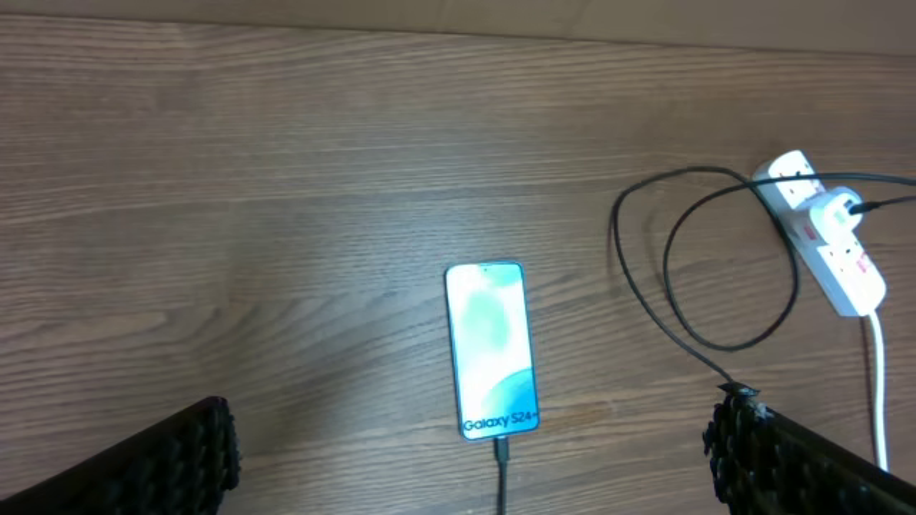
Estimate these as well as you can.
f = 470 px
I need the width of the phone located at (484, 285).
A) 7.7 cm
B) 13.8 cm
A
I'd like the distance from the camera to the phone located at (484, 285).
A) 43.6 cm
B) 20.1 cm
A
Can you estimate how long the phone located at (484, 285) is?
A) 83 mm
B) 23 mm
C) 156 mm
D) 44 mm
C
